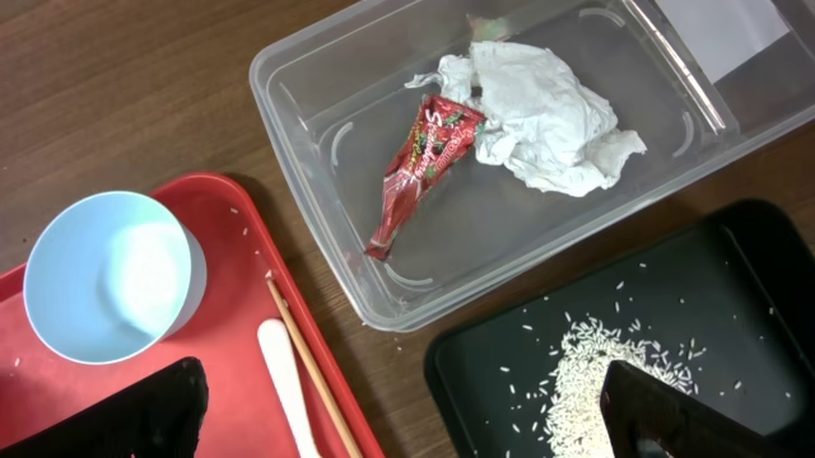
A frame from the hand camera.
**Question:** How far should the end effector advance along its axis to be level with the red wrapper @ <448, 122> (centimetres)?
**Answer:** 25.0 cm from the fingertips.

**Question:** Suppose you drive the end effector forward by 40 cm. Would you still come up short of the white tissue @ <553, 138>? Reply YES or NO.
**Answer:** NO

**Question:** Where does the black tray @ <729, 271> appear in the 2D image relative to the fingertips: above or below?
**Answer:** In the 2D image, the black tray @ <729, 271> is above the fingertips.

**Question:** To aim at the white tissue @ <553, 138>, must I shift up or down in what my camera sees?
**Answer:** Go up.

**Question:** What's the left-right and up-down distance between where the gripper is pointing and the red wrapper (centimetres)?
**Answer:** Needs 3.3 cm right and 1.3 cm up to point at the red wrapper.

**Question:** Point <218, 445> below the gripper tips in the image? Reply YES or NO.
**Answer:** YES.

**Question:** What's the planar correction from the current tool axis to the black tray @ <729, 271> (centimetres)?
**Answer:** The in-plane displacement from the gripper axis to the black tray @ <729, 271> amounts to 24.6 cm right and 8.8 cm down.

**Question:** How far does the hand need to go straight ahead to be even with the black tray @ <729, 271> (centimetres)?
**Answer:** Still 19.9 cm.

